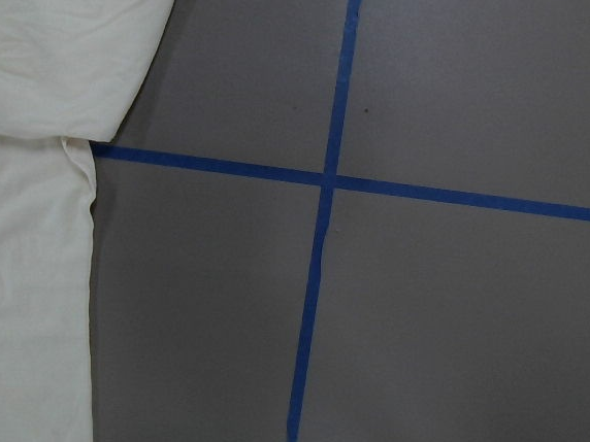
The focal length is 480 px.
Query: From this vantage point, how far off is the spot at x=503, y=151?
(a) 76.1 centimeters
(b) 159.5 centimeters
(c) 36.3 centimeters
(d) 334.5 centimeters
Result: c
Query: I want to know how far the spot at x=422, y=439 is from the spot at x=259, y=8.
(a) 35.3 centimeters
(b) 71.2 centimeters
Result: a
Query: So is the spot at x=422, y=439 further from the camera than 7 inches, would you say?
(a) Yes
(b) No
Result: a
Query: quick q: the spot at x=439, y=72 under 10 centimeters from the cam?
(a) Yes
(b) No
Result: b
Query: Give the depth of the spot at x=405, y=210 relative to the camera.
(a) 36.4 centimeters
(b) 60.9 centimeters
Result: a
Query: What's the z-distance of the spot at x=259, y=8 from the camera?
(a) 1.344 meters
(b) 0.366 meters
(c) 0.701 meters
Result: b
